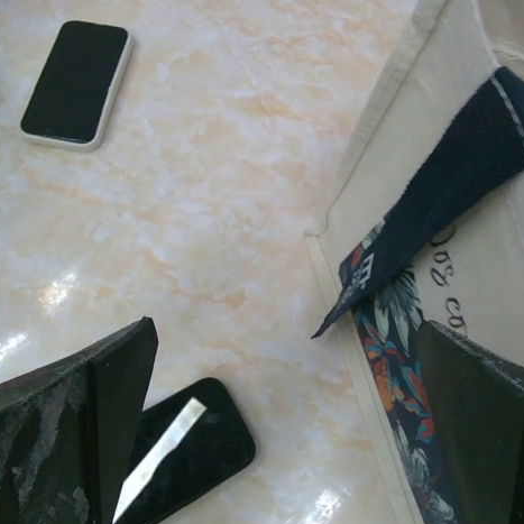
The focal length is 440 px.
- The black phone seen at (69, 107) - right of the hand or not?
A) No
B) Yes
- A)
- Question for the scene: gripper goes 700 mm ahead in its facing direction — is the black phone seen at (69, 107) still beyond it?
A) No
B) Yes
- A)
